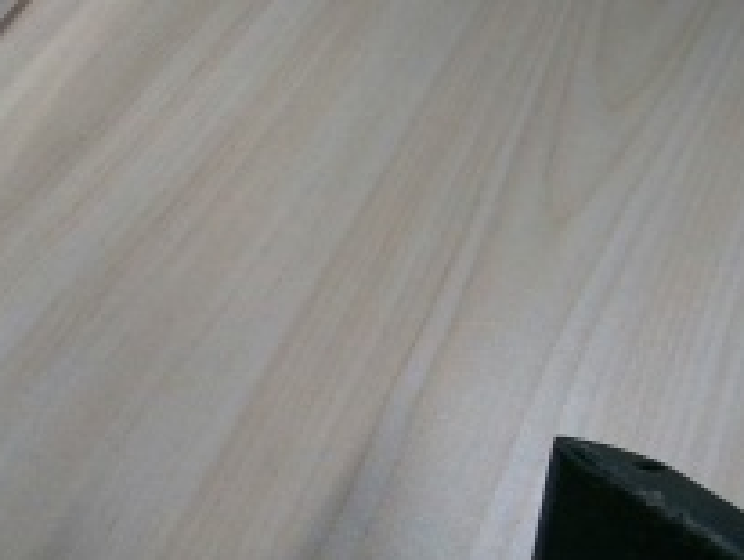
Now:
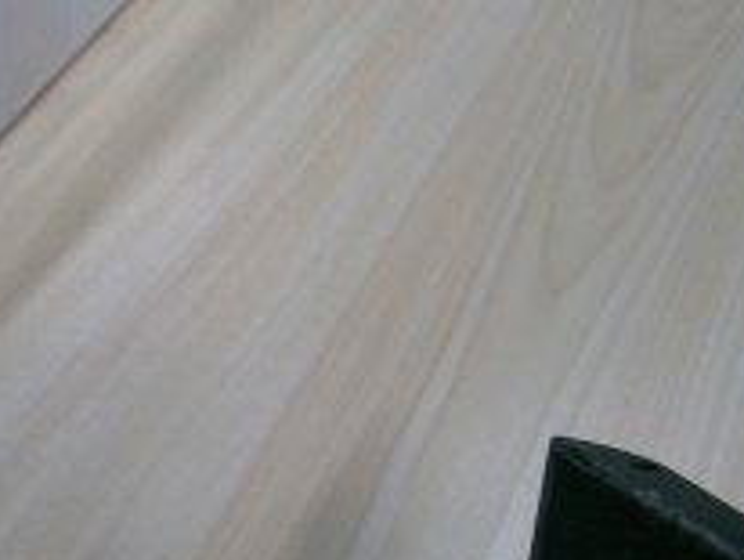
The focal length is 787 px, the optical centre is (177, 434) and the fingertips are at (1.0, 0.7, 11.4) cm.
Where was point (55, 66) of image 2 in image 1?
out of view
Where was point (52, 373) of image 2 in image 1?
[30, 319]
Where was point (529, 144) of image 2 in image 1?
[531, 63]
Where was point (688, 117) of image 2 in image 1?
[698, 31]
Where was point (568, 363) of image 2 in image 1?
[574, 295]
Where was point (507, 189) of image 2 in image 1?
[508, 111]
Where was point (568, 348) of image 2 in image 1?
[573, 280]
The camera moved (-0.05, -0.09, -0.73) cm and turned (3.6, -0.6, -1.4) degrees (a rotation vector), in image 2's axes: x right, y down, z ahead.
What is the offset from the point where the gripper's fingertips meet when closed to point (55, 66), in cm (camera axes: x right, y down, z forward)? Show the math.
In image 1: out of view, so can't triangulate
Estimated depth ~ 17.2 cm
Right of the camera = (x - centre x) * depth / focal length = (55 - 177) * 17.2 / 787 = -2.7 cm
Down from the camera = (y - centre y) * depth / focal length = (66 - 434) * 17.2 / 787 = -8.0 cm
From the fingertips = (right, down, depth) - fingertips = (-2.7, -8.0, 17.2) - (1.0, 0.7, 11.4) = (-3.7, -8.7, 5.8) cm
If I closed now, would that point be between the fingertips? no
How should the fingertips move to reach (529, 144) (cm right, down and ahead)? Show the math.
In image 1: (531, 63)
Lens distortion: small, but the point shifts too little to triangulate reliably
Estimated depth ~ 19.2 cm
Right of the camera = (x - centre x) * depth / focal length = (529 - 177) * 19.2 / 787 = 8.6 cm
Down from the camera = (y - centre y) * depth / focal length = (144 - 434) * 19.2 / 787 = -7.1 cm
From the fingertips = (right, down, depth) - fingertips = (8.6, -7.1, 19.2) - (1.0, 0.7, 11.4) = (7.6, -7.8, 7.8) cm
If I closed now, would that point be between the fingertips? no
